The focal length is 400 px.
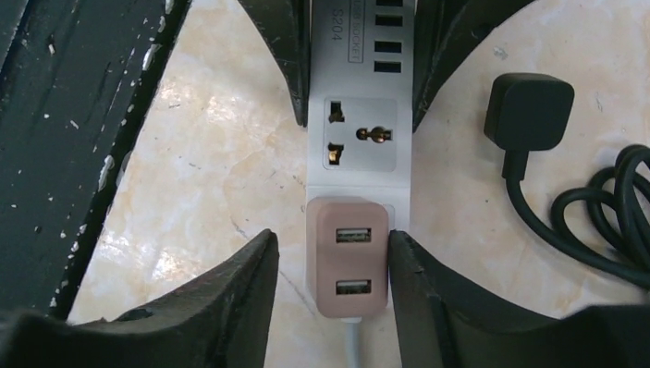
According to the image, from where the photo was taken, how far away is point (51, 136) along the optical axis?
0.21 m

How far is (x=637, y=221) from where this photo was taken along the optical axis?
0.634 ft

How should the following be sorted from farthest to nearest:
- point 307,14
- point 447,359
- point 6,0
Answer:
point 6,0, point 307,14, point 447,359

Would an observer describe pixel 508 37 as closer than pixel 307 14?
No

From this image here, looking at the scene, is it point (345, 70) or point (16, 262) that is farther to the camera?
point (16, 262)

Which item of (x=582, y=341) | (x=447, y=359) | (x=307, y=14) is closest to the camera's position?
(x=582, y=341)

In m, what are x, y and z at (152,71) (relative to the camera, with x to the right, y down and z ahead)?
(-0.089, -0.058, 0.211)

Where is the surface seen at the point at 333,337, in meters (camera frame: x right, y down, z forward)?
(0.005, 0.083, 0.214)

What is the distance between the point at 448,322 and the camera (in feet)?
0.23

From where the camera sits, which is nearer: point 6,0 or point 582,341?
point 582,341

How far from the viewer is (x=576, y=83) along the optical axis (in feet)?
0.71

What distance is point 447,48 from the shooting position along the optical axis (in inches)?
5.76

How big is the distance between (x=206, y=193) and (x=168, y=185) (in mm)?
20

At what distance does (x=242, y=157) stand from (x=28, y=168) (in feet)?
0.35

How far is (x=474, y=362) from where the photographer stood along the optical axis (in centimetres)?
5.6

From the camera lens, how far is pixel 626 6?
21.9 cm

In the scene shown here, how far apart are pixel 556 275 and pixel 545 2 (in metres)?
0.15

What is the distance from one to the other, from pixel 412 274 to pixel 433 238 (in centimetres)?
12.1

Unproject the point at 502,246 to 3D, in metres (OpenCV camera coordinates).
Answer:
(0.099, 0.035, 0.217)

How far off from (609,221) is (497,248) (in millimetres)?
68

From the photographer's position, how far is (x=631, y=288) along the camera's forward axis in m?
0.22

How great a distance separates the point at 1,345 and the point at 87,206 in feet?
0.66

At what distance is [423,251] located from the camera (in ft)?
0.39
